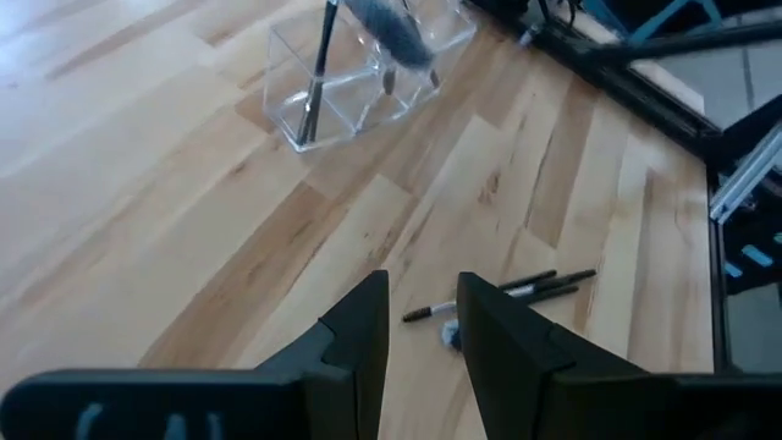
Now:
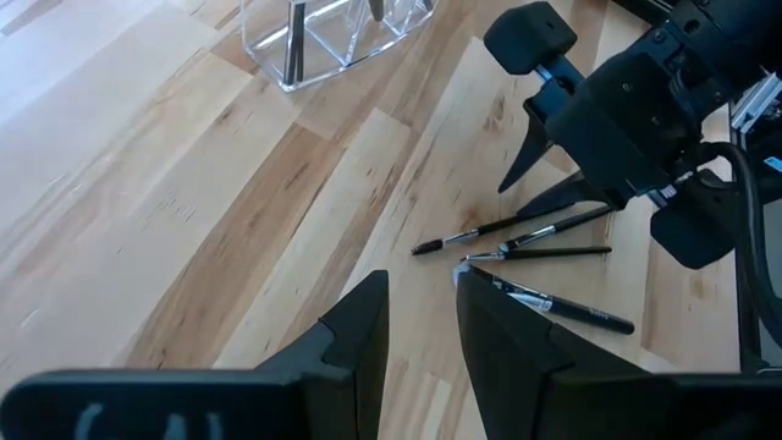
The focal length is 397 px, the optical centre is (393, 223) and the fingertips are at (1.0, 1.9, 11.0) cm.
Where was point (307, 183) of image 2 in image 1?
[308, 240]
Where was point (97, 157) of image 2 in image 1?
[115, 198]
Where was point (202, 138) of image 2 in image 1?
[215, 188]
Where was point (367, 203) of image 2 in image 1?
[362, 265]
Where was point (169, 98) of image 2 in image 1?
[190, 148]
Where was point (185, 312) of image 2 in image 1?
[178, 351]
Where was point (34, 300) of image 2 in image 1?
[34, 330]
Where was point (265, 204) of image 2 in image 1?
[267, 257]
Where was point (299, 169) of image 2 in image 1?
[303, 225]
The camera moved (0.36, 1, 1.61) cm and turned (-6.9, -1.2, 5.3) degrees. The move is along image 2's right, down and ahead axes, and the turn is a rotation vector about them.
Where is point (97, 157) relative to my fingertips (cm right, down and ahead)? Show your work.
Same point in image 1: (115, 198)
Lens distortion: small
Corrected for the turn = (115, 198) rotated by (6.9, 1.2, -5.3) degrees = (121, 176)
Shift in x = 121 − 97 = 24 px
Pixels from centre = 121 − 393 = -272 px
Depth = (focal length × move right − pixels from centre × move ahead) ÷ shift = (397 × 0.36 − (-272) × 1.61) ÷ 24 = (142.92 − (-437.92)) ÷ 24 = 580.84 ÷ 24 = 24.2 cm
Right of the camera ≈ -18.3 cm
Down from the camera ≈ -4.1 cm
Offset = (right, down, depth) − fingertips = (-18.3, -4.1, 24.2) − (1.0, 1.9, 11.0) = (-19.3, -6.0, 13.2) cm
Between the fingers? no
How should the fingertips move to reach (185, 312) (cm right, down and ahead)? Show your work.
Same point in image 1: (178, 351)
Lens distortion: small
Corrected for the turn = (178, 351) rotated by (6.9, 1.2, -5.3) degrees = (205, 317)
Shift in x = 205 − 185 = 20 px
Pixels from centre = 205 − 393 = -188 px
Depth = (focal length × move right − pixels from centre × move ahead) ÷ shift = (397 × 0.36 − (-188) × 1.61) ÷ 20 = (142.92 − (-302.68)) ÷ 20 = 445.6 ÷ 20 = 22.3 cm
Right of the camera = (x − centre x) × depth ÷ focal length = (185 − 393) × 22.3 ÷ 397 = -11.7 cm
Down from the camera = (y − centre y) × depth ÷ focal length = (312 − 223) × 22.3 ÷ 397 = 5.0 cm
Offset = (right, down, depth) − fingertips = (-11.7, 5.0, 22.3) − (1.0, 1.9, 11.0) = (-12.7, 3.1, 11.3) cm
Between the fingers? no
